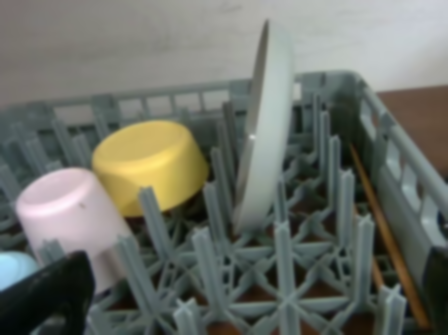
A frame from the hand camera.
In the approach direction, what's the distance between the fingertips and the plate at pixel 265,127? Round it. 12 centimetres
